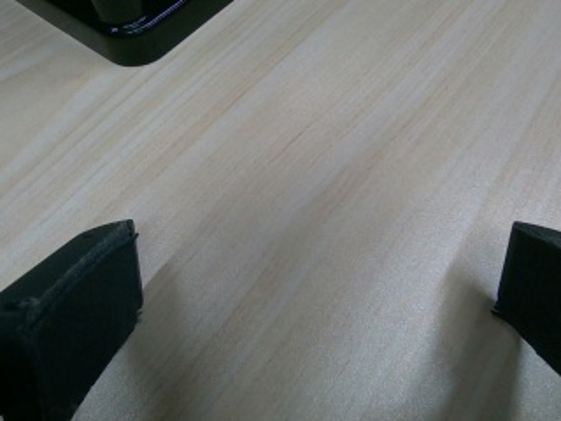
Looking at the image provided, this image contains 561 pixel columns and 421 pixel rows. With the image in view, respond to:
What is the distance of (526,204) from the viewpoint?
115 millimetres

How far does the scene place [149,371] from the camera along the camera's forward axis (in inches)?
3.73

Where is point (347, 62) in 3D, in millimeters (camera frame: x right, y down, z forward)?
(25, -55, 141)

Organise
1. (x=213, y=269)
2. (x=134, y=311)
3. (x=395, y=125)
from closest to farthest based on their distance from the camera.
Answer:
(x=134, y=311)
(x=213, y=269)
(x=395, y=125)

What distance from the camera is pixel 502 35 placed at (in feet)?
0.48

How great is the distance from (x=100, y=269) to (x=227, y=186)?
2.09 inches

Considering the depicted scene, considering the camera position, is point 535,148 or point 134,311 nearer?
point 134,311

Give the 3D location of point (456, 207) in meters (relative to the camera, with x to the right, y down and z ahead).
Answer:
(0.054, -0.001, 0.115)

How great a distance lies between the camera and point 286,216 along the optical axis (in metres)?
0.11

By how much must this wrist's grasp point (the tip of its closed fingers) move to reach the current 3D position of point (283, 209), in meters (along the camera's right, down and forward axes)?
(-0.011, -0.007, 0.002)

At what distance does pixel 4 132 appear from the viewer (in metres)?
0.13

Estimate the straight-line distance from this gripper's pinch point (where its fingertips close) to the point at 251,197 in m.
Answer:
0.02

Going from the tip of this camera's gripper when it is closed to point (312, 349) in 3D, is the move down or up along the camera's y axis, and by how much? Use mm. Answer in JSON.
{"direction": "down", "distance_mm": 29}

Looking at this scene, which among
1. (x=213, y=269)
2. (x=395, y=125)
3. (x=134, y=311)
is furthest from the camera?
(x=395, y=125)

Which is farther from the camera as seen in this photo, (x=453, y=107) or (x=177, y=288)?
(x=453, y=107)

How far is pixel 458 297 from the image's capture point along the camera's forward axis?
0.337 ft

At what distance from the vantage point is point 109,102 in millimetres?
133

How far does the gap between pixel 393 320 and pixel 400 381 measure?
0.01m

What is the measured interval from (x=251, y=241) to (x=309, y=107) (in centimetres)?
5.3

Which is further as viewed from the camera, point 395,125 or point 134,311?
point 395,125

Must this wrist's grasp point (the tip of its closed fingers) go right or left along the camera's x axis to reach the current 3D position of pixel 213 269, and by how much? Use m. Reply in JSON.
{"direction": "left", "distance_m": 0.031}

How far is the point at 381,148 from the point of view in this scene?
0.12m

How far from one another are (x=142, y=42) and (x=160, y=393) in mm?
112

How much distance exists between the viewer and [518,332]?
9.3 centimetres

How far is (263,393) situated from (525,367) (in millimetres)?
66

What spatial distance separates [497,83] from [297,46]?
0.07 meters

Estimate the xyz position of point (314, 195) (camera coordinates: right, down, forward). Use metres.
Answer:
(0.011, -0.005, 0.117)
